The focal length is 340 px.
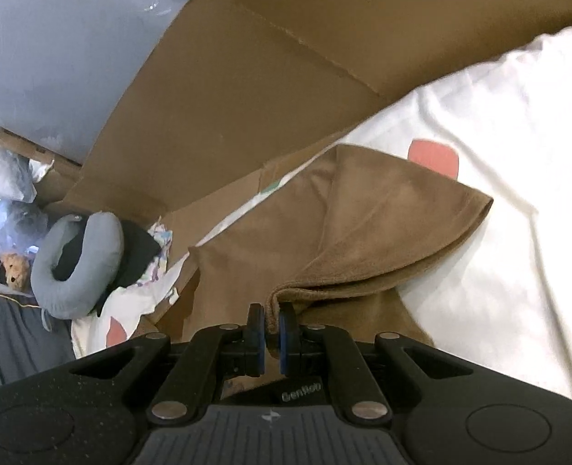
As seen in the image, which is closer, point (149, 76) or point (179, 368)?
point (179, 368)

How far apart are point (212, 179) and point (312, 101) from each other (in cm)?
25.3

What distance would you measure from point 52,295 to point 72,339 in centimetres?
13.3

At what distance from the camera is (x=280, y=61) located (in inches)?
11.57

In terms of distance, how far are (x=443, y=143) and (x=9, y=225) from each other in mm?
833

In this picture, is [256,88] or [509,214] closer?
[509,214]

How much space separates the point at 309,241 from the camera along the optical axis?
1.039 feet

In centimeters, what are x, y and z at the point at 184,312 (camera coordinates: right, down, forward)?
(-13.9, 11.1, 44.6)

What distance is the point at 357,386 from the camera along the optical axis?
6.6 cm

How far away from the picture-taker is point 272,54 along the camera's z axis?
28.6 cm

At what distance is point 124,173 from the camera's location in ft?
1.82

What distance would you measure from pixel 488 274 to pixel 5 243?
0.92 meters

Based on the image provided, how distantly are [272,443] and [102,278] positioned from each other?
643mm

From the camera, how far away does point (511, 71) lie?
0.19 m

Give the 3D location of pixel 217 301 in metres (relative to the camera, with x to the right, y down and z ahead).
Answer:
(-0.080, 0.081, 0.390)

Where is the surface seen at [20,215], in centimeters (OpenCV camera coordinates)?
(-60.3, -3.9, 60.3)

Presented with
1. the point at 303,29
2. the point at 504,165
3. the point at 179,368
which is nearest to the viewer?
the point at 179,368

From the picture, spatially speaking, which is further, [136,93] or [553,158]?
[136,93]

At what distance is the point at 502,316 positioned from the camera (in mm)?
170

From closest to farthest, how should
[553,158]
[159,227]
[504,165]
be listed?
[553,158], [504,165], [159,227]

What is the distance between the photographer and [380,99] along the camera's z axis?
0.32 meters

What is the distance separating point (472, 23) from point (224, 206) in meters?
0.43

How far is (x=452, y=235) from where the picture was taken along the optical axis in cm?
19.0
